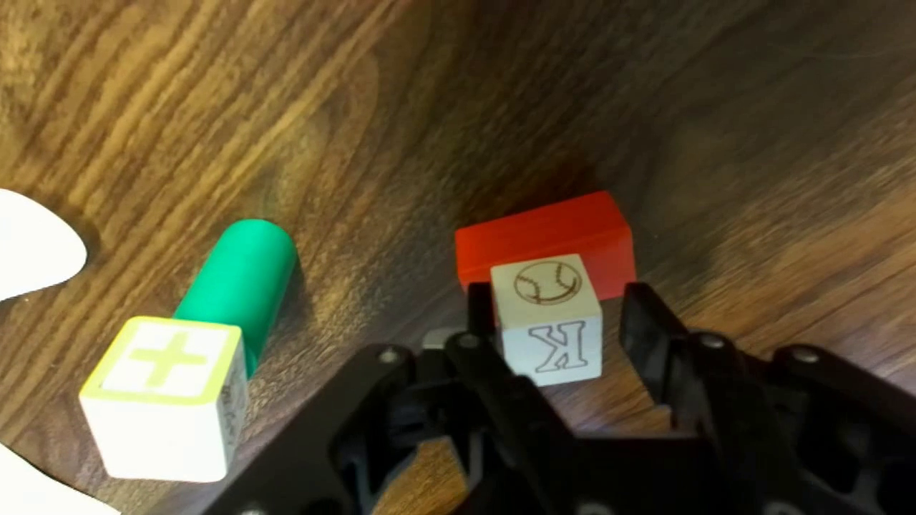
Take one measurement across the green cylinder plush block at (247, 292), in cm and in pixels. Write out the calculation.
Real span ≈ 2.9 cm
Opposite edges: (202, 266), (279, 312)
Span in the image = √((279 − 202)² + (312 − 266)²) = 90 px
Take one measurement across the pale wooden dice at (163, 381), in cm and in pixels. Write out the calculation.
Real span ≈ 4.1 cm
Opposite edges: (158, 480), (167, 318)
Span in the image = √((167 − 158)² + (480 − 318)²) = 162 px
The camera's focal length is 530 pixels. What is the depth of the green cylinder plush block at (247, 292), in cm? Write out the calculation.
Distance = focal length × real span ÷ span in the image = 530 × 2.9 ÷ 90 = 17.1 cm
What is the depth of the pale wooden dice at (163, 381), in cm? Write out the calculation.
Distance = focal length × real span ÷ span in the image = 530 × 4.1 ÷ 162 = 13.4 cm
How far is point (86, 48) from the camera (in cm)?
15.8
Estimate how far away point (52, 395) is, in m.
0.241
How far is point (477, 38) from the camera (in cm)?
16.3
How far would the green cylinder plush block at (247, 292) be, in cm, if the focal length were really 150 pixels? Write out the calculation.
Distance = focal length × real span ÷ span in the image = 150 × 2.9 ÷ 90 = 4.8 cm
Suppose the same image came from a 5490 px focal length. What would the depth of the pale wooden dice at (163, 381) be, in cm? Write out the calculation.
Distance = focal length × real span ÷ span in the image = 5490 × 4.1 ÷ 162 = 138.9 cm
